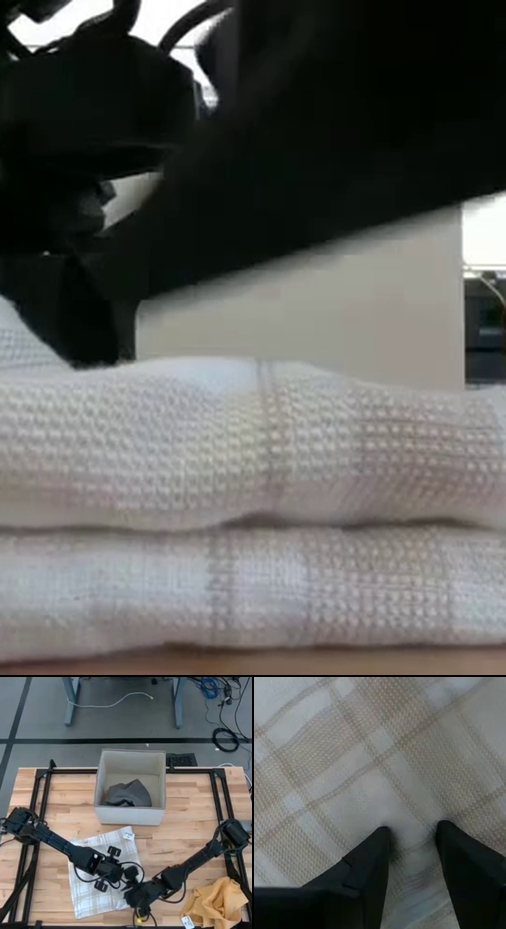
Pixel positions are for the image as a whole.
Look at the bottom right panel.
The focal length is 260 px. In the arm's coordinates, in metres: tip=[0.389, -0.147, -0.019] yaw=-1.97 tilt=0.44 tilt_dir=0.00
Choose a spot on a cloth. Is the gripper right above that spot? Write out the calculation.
Cloth: pixel (400, 768)
Spot straight below the gripper: (418, 839)
Gap right in the image ≈ -0.006 m
Gap up in the image ≈ 0.030 m
Image right, in the arm's axes = (cos(yaw), sin(yaw)) = (cos(-1.97), sin(-1.97)) = (-0.389, -0.921)
Image up, in the arm's axes = (-sin(yaw), cos(yaw)) = (0.921, -0.389)
Move = gap right × image right + gap up × image up = -0.006 × (-0.389, -0.921) + 0.030 × (0.921, -0.389) = (0.030, -0.006) m
Target = tip + move = (0.389, -0.147) + (0.030, -0.006) = (0.419, -0.153) m
Length of the move = √(0.030² + (-0.006)²) = 0.031 m
Lined up (within 0.02 m)? 0.031 ≥ 0.02, so no
